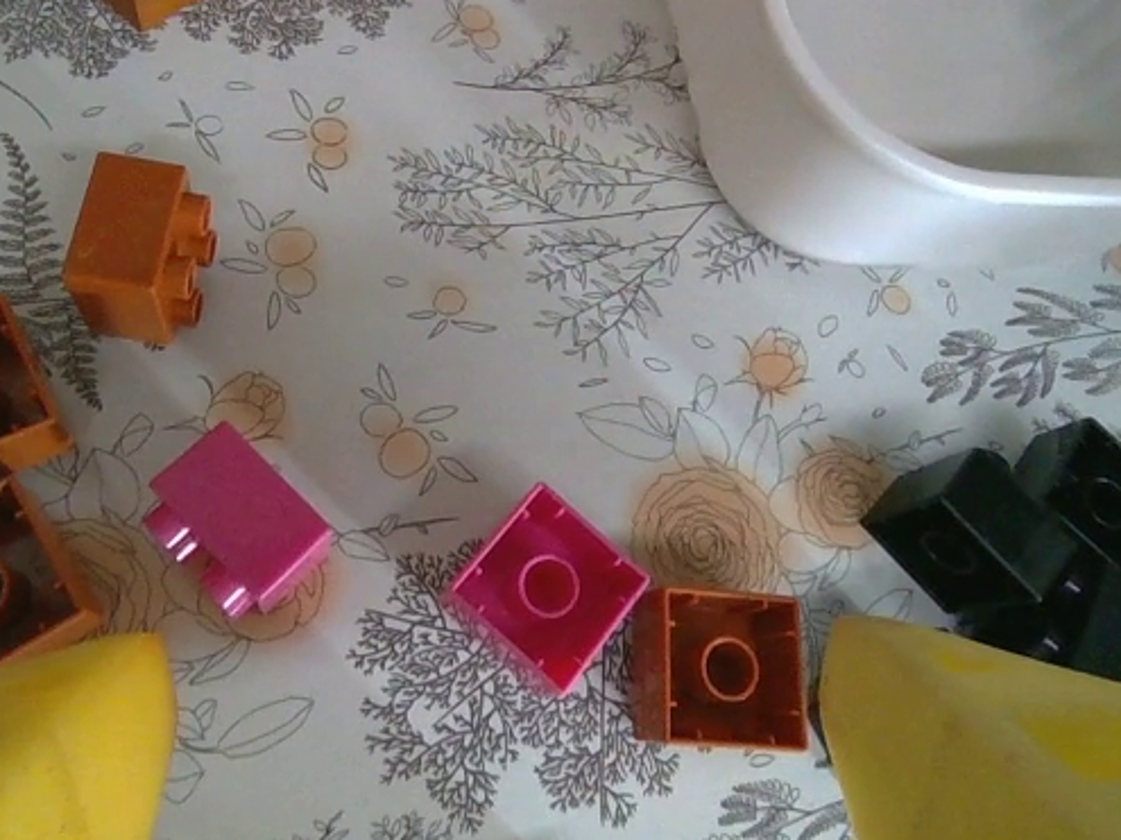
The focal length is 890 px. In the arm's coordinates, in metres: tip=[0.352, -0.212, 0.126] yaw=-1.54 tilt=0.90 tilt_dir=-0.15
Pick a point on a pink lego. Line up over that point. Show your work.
Pink lego: pixel (546, 585)
Where the gripper would land: (390, 711)
Gap right in the picture ~ 0.030 m
Gap up in the picture ~ 0.024 m
Picture right, in the arm's axes = (cos(yaw), sin(yaw)) = (cos(-1.54), sin(-1.54)) = (0.031, -1.000)
Picture up, in the arm's axes = (-sin(yaw), cos(yaw)) = (1.000, 0.031)
Move = gap right * picture right + gap up * picture up = 0.030 * (0.031, -1.000) + 0.024 * (1.000, 0.031) = (0.025, -0.029) m
Goal = tip + move = (0.352, -0.212) + (0.025, -0.029) = (0.377, -0.241) m
Length of the move = sqrt(0.025**2 + (-0.029)**2) = 0.038 m
Lined up already (within 0.02 m)? 0.038 >= 0.02, so no
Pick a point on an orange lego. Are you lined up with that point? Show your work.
Orange lego: pixel (725, 669)
Where the gripper would land: (390, 711)
Gap right in the picture ~ 0.071 m
Gap up in the picture ~ 0.008 m
Picture right, in the arm's axes = (cos(yaw), sin(yaw)) = (cos(-1.54), sin(-1.54)) = (0.031, -1.000)
Picture up, in the arm's axes = (-sin(yaw), cos(yaw)) = (1.000, 0.031)
Move = gap right * picture right + gap up * picture up = 0.071 * (0.031, -1.000) + 0.008 * (1.000, 0.031) = (0.010, -0.071) m
Goal = tip + move = (0.352, -0.212) + (0.010, -0.071) = (0.362, -0.283) m
Length of the move = sqrt(0.010**2 + (-0.071)**2) = 0.072 m
Lined up (within 0.02 m)? 0.072 >= 0.02, so no
